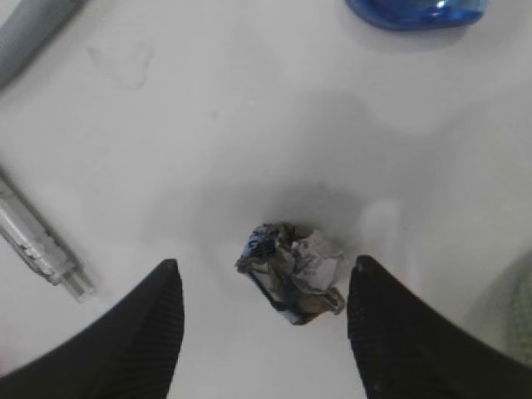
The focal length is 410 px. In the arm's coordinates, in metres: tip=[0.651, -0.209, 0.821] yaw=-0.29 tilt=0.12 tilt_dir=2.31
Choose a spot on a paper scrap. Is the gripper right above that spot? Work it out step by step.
Paper scrap: pixel (293, 269)
Going straight down, the gripper lands at: (265, 255)
Error right in the image ~ 0.009 m
Error up in the image ~ -0.005 m
Image right, in the arm's axes = (cos(yaw), sin(yaw)) = (cos(-0.29), sin(-0.29)) = (0.958, -0.286)
Image up, in the arm's axes = (-sin(yaw), cos(yaw)) = (0.286, 0.958)
Move = error right * image right + error up * image up = 0.009 * (0.958, -0.286) + (-0.005) * (0.286, 0.958) = (0.007, -0.007) m
New position = tip + move = (0.651, -0.209) + (0.007, -0.007) = (0.658, -0.216) m
Length of the move = sqrt(0.007**2 + (-0.007)**2) = 0.010 m
Lined up (within 0.02 m)? 0.010 < 0.02, so yes
